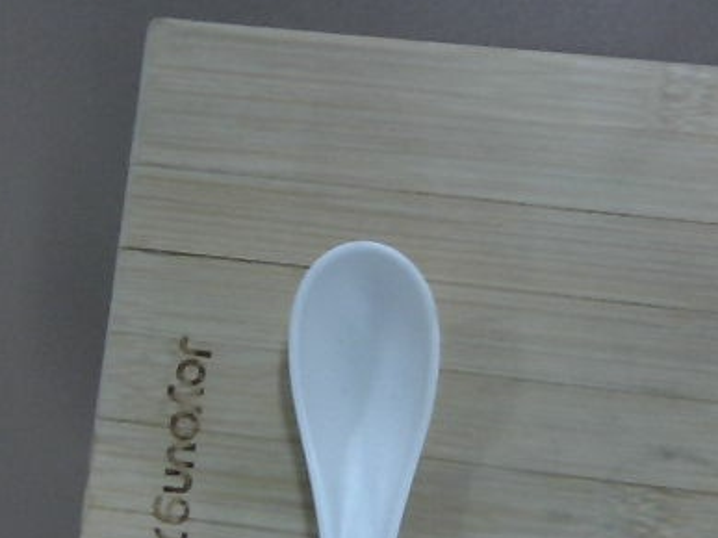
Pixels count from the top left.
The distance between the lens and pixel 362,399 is 20.8 cm.
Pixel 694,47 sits 23.5 cm from the camera.
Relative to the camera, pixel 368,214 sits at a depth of 22.3 cm.
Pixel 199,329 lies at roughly 22.4 cm from the camera.
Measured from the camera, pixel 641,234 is 21.8 cm away.
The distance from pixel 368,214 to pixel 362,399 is 4.8 cm.
